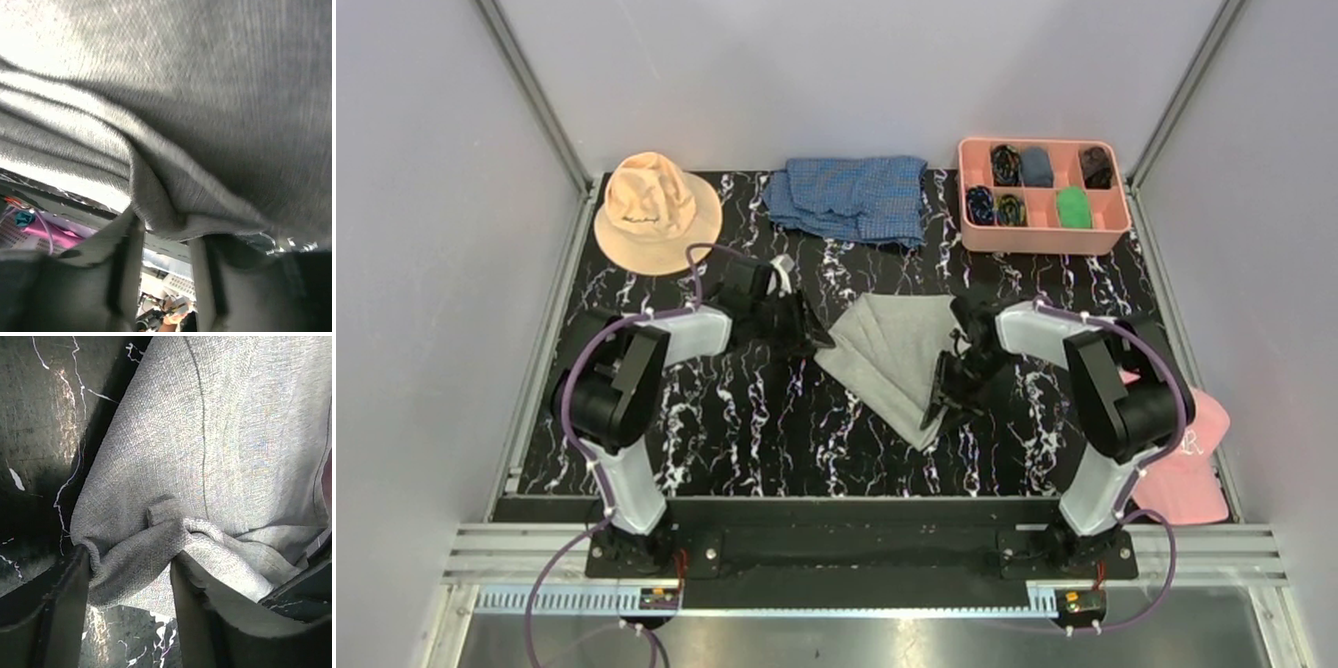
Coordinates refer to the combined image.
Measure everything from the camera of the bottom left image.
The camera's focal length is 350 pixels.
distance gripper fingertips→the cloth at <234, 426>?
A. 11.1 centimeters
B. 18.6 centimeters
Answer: A.
